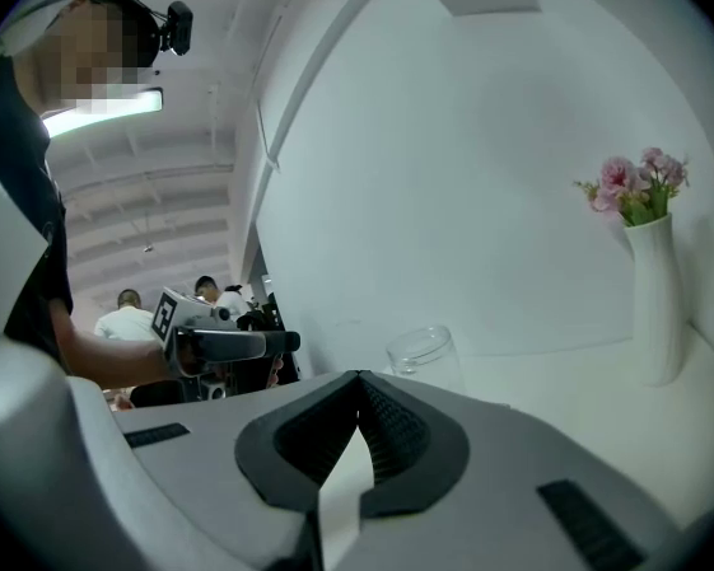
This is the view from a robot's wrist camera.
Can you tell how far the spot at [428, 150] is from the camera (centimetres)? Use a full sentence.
Along the camera's viewing axis, the spot at [428, 150] is 43.6 centimetres out.
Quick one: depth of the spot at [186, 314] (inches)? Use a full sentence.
The range from the camera to the spot at [186, 314] is 7.9 inches.
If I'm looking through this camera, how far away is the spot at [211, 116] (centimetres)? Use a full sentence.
From the viewpoint of this photo, the spot at [211, 116] is 142.7 centimetres away.
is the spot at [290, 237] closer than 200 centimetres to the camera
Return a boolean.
true
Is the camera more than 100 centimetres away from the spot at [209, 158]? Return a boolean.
true
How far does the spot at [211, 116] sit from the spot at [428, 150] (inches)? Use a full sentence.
The estimated distance from the spot at [211, 116] to the spot at [428, 150] is 104.6 inches.
